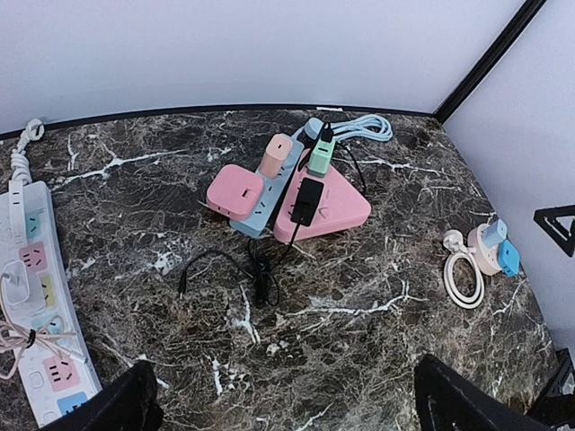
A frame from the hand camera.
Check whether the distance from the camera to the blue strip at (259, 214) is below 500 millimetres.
yep

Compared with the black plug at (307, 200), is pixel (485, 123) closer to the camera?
nope

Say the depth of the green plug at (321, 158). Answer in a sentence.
It's roughly 391 millimetres from the lens.

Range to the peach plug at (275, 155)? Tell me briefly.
Maybe 378 millimetres.

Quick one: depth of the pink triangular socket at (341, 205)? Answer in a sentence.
That's 405 millimetres.

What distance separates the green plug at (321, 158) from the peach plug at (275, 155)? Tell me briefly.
Around 60 millimetres.

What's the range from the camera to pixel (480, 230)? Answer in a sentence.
It's roughly 505 millimetres from the lens.

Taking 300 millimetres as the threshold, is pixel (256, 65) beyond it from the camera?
yep

